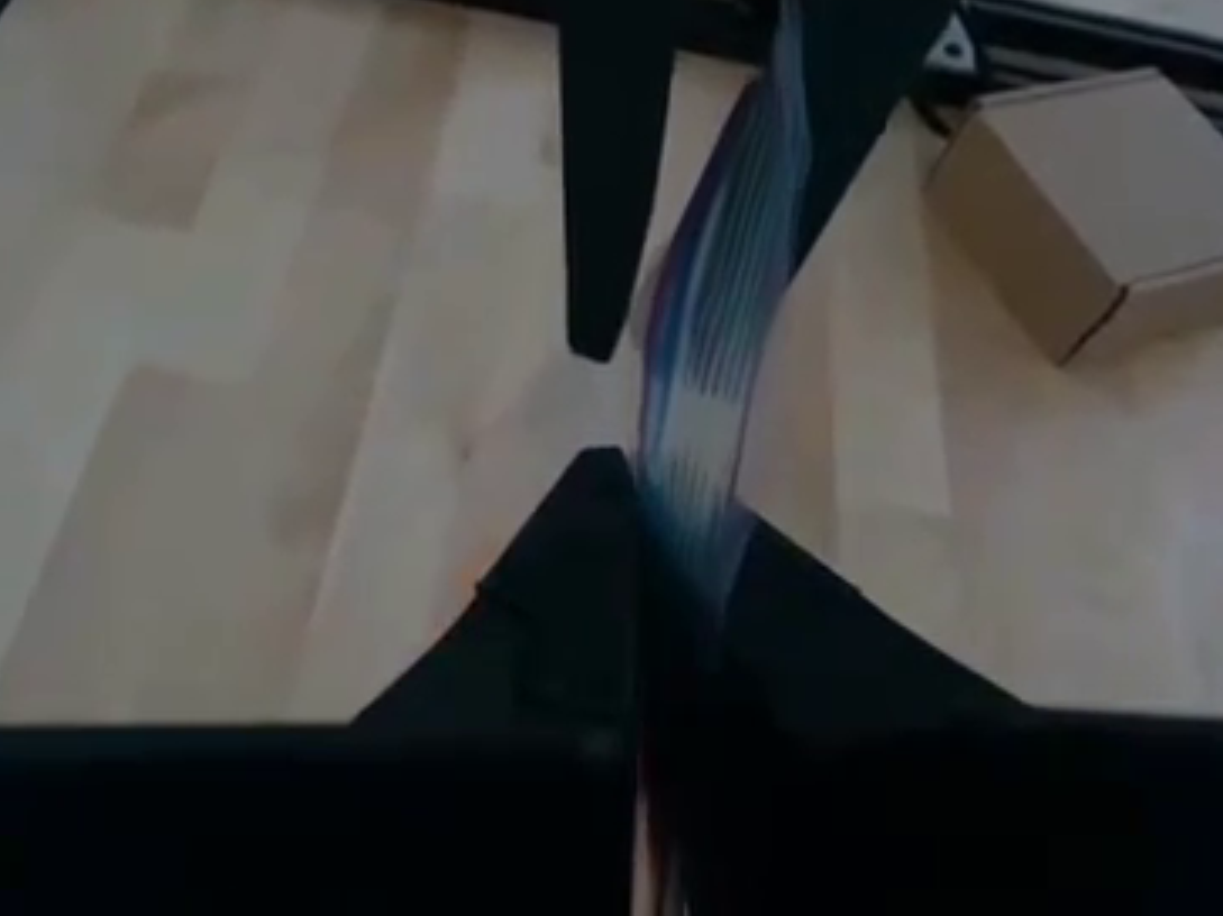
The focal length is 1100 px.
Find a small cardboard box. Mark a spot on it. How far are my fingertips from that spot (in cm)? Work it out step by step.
Where the fingertips would meet: at (626, 500), depth ≈ 10.9 cm
Small cardboard box: at (1126, 230), depth ≈ 42.3 cm
Ahead = object depth − fingertip depth = 42.3 − 10.9 = 31.4 cm
Right of the fingertips ≈ 22.5 cm
Down from the fingertips ≈ -5.1 cm
Straight-line distance = √(ahead² + right² + down²) = √(31.4² + 22.5² + (-5.1)²) = 39.0 cm
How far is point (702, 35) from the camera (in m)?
0.523
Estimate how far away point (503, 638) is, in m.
0.067
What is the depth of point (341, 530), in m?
0.363
